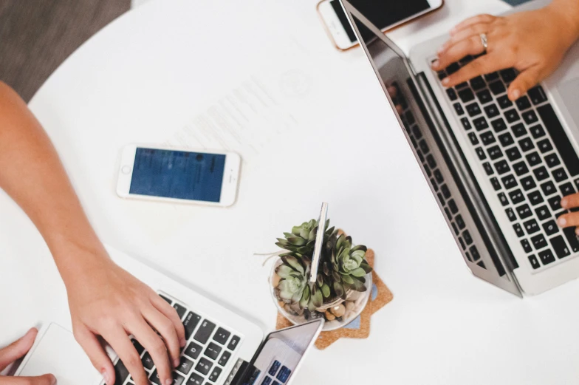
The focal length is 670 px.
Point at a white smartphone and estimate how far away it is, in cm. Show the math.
Location: (179, 175)
Endpoints: (120, 171), (238, 179)
Span in pixels = sqrt((238 - 120)**2 + (179 - 171)**2) = 118 px
True span ~ 13.5 cm
Depth = focal length * true span / span in pixels = 670 * 13.5 / 118 = 76.7 cm
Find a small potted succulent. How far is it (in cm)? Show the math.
Location: (330, 280)
Endpoints: (284, 233), (355, 315)
Span in pixels = sqrt((355 - 284)**2 + (315 - 233)**2) = 108 px
True span ~ 10.5 cm
Depth = focal length * true span / span in pixels = 670 * 10.5 / 108 = 65.1 cm
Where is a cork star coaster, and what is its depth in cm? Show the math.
Location: (358, 321)
Endpoints: (315, 342), (388, 289)
Span in pixels = sqrt((388 - 315)**2 + (342 - 289)**2) = 90 px
True span ~ 9.7 cm
Depth = focal length * true span / span in pixels = 670 * 9.7 / 90 = 72.2 cm
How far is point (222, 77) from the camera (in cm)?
79.2
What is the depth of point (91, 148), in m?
0.785
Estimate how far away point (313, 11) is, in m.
0.791
